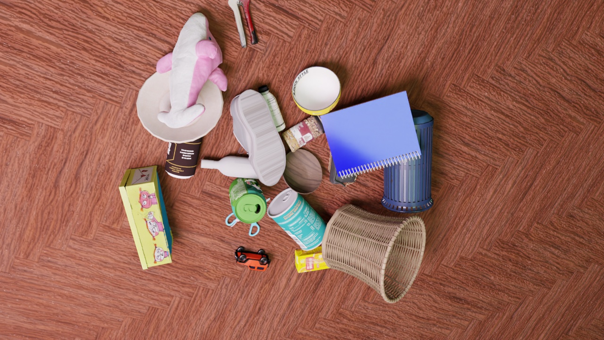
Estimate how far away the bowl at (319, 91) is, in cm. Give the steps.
Edge pixels: (291, 90), (341, 90)
Real size ≈ 12.1 cm
Size in pixels = 341 - 291 = 50 px
Focal length ≈ 430 px
Distance from the camera = focal length * real size / size in pixels = 430 * 12.1 / 50 = 104.1 cm
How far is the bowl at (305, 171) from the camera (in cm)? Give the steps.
Edge pixels: (302, 148), (302, 194)
Real size ≈ 11.9 cm
Size in pixels = 194 - 148 = 46 px
Distance from the camera = focal length * real size / size in pixels = 430 * 11.9 / 46 = 111.2 cm
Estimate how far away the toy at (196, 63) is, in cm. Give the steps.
Edge pixels: (190, 17), (193, 122)
Real size ≈ 22.8 cm
Size in pixels = sqrt((193 - 190)^2 + (122 - 17)^2) = 105 px
Distance from the camera = focal length * real size / size in pixels = 430 * 22.8 / 105 = 93.4 cm
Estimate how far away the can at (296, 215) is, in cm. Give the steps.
Edge pixels: (274, 197), (321, 244)
Real size ≈ 17.6 cm
Size in pixels = sqrt((321 - 274)^2 + (244 - 197)^2) = 66 px
Distance from the camera = focal length * real size / size in pixels = 430 * 17.6 / 66 = 114.7 cm
